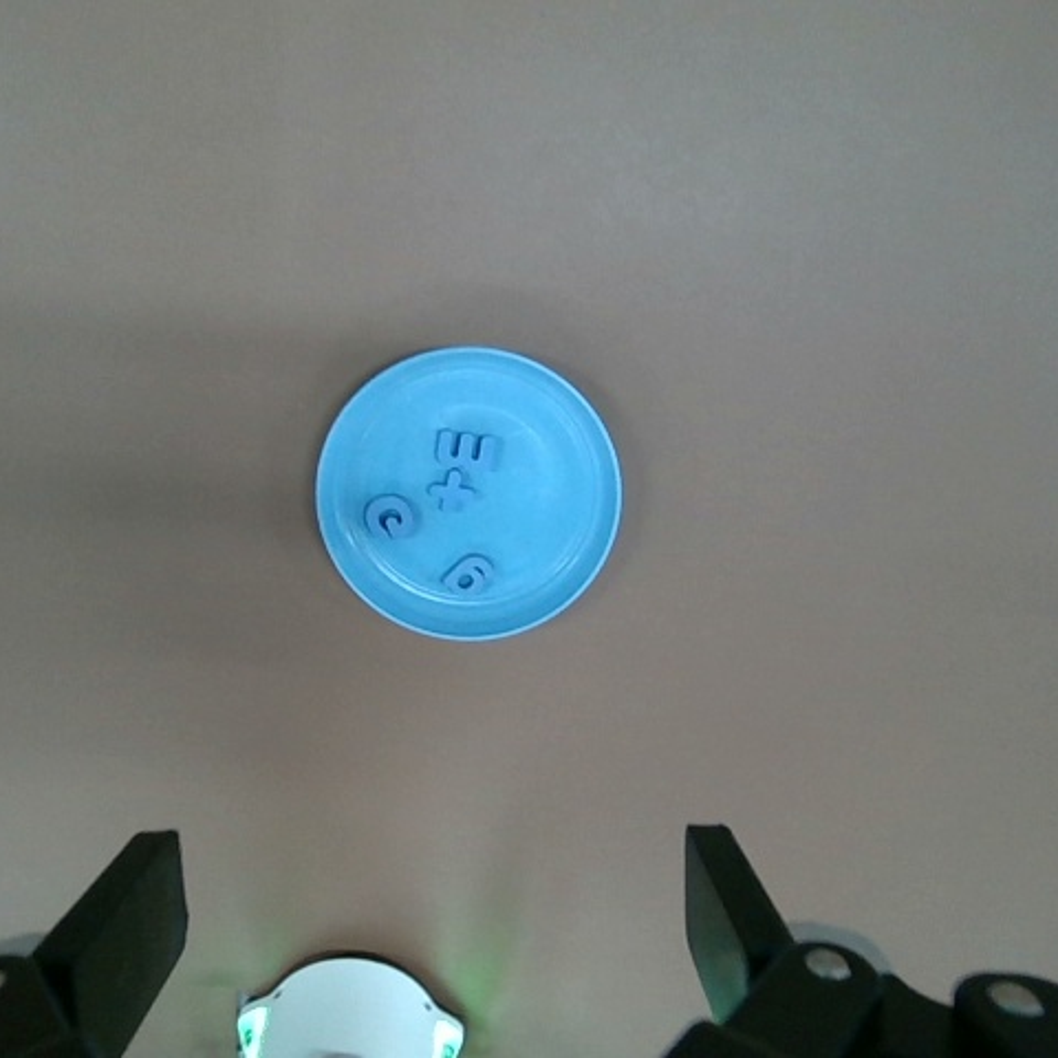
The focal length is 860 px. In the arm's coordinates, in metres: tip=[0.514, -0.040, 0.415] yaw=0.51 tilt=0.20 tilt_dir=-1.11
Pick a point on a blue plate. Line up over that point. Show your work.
Blue plate: at (468, 463)
Going straight down, the gripper lands at: (471, 430)
Gap right in the picture ≈ -0.002 m
Gap up in the picture ≈ -0.022 m
Picture right, in the arm's axes = (cos(yaw), sin(yaw)) = (cos(0.51), sin(0.51)) = (0.873, 0.488)
Picture up, in the arm's axes = (-sin(yaw), cos(yaw)) = (-0.488, 0.873)
Move = gap right × picture right + gap up × picture up = -0.002 × (0.873, 0.488) + (-0.022) × (-0.488, 0.873) = (0.009, -0.020) m
New position = tip + move = (0.514, -0.040) + (0.009, -0.020) = (0.523, -0.060) m
Distance to move = √(0.009² + (-0.020)²) = 0.022 m
Lined up already (within 0.02 m)? 0.022 ≥ 0.02, so no
